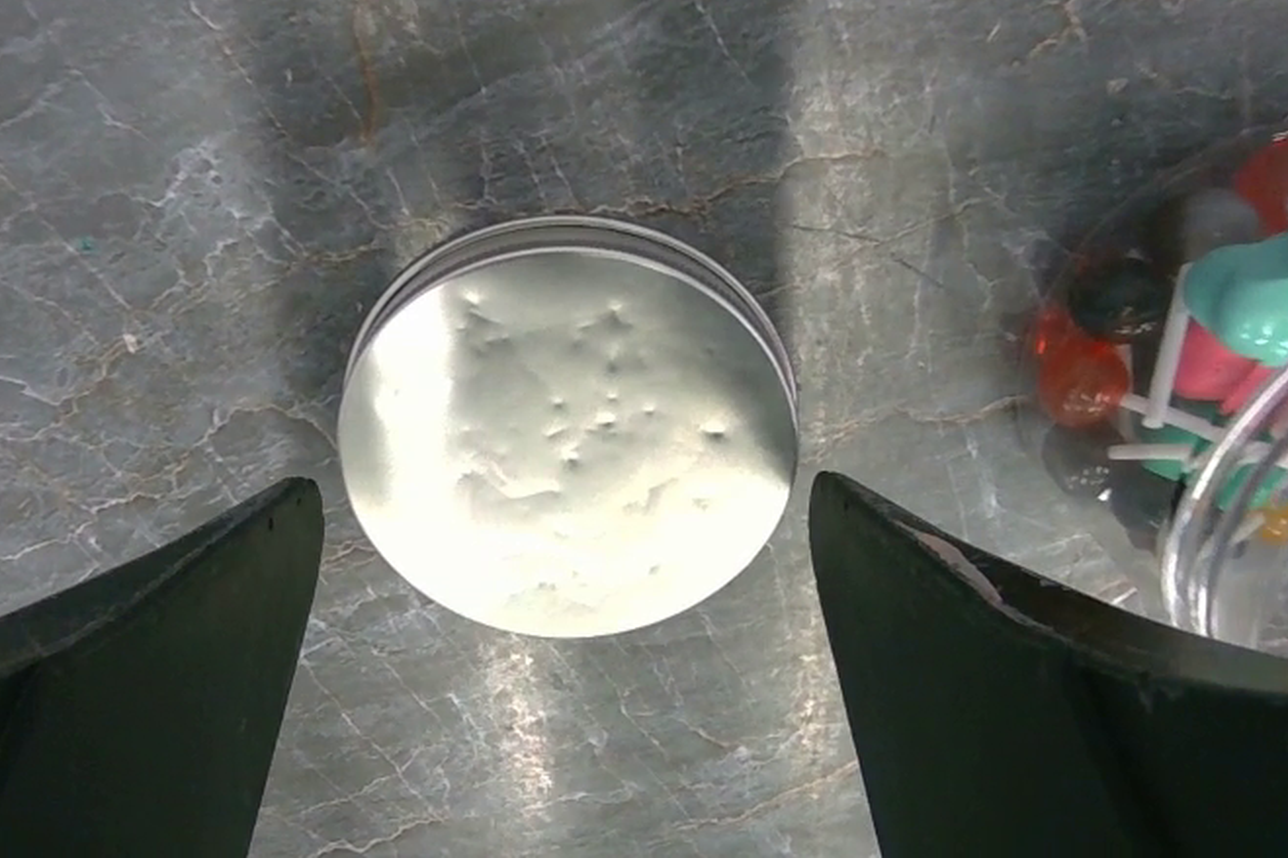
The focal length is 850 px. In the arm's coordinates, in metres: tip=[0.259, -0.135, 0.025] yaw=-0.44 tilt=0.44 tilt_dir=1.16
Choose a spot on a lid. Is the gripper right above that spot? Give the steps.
Lid: pixel (567, 407)
Where the gripper would land: (561, 497)
Offset right in the image ≈ 0.001 m
Offset up in the image ≈ 0.018 m
Image right, in the arm's axes = (cos(yaw), sin(yaw)) = (cos(-0.44), sin(-0.44)) = (0.905, -0.426)
Image up, in the arm's axes = (-sin(yaw), cos(yaw)) = (0.426, 0.905)
Move = offset right × image right + offset up × image up = 0.001 × (0.905, -0.426) + 0.018 × (0.426, 0.905) = (0.009, 0.016) m
Target = tip + move = (0.259, -0.135) + (0.009, 0.016) = (0.268, -0.119) m
Length of the move = √(0.009² + 0.016²) = 0.018 m
Lined up (within 0.02 m)? 0.018 < 0.02, so yes
